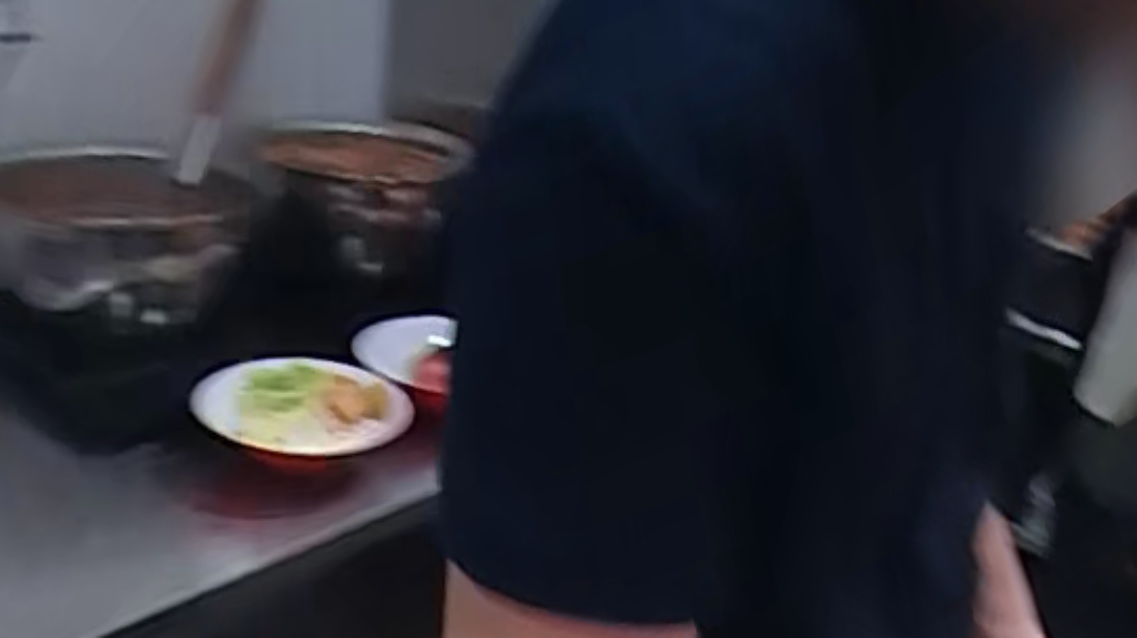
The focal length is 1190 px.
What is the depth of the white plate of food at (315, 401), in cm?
120.6
